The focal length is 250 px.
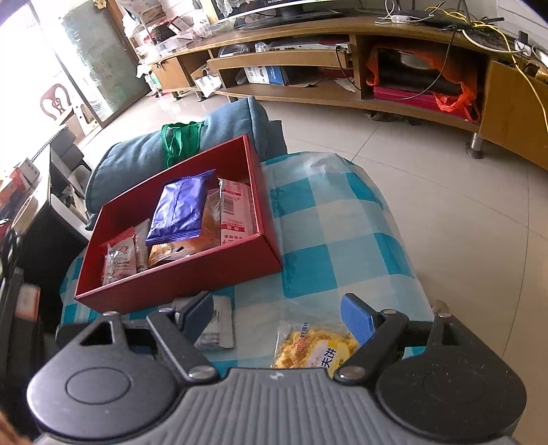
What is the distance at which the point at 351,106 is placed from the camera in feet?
2.42

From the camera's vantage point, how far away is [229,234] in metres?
0.27

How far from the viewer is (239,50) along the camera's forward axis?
2.764ft

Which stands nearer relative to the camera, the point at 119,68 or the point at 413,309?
the point at 413,309

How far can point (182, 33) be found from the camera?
1.03 m

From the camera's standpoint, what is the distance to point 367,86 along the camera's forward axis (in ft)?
2.23

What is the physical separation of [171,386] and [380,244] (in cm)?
26.3

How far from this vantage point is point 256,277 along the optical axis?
0.28 meters

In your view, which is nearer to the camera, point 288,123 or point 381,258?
point 381,258

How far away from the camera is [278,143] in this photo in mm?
491

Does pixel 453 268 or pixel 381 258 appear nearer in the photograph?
pixel 381 258

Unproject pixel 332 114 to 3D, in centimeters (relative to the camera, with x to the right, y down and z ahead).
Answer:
(22.0, -48.8, 90.6)

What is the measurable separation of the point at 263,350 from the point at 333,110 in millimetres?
963

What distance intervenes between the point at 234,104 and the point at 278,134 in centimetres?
12.1

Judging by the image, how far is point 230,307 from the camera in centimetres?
26.3

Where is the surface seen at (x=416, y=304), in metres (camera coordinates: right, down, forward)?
(0.144, 0.067, 0.229)

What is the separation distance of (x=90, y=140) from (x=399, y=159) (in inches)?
109.78
